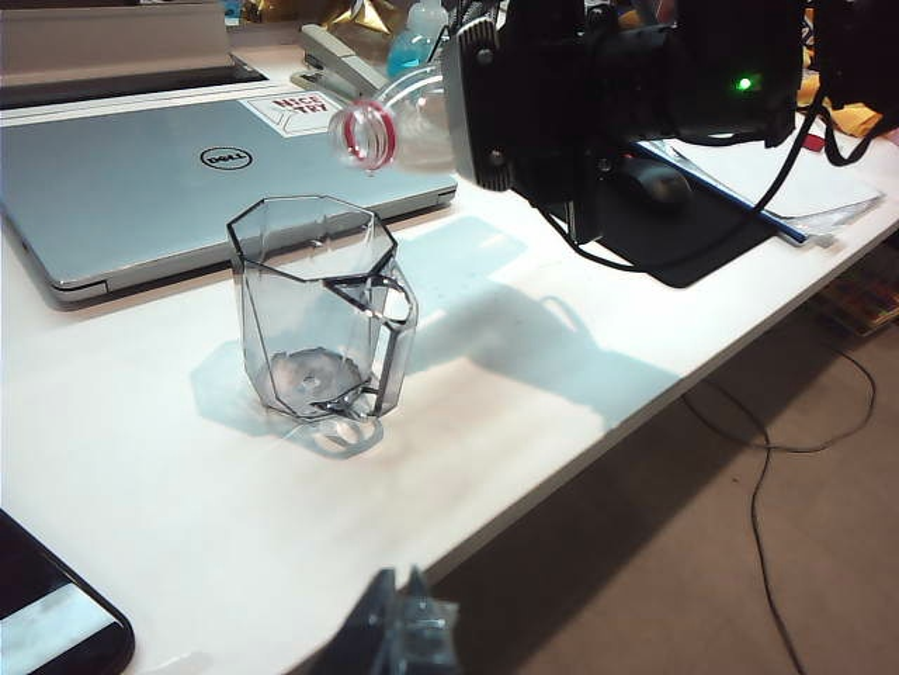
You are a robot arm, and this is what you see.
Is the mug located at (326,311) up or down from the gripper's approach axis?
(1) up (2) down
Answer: 2
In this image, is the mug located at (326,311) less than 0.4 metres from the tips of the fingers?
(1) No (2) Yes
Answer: 2
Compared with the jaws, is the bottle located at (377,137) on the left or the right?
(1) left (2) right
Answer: 1
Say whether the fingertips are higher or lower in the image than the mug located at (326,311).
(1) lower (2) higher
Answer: 1
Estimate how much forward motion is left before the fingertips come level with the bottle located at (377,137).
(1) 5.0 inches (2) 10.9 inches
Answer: 2
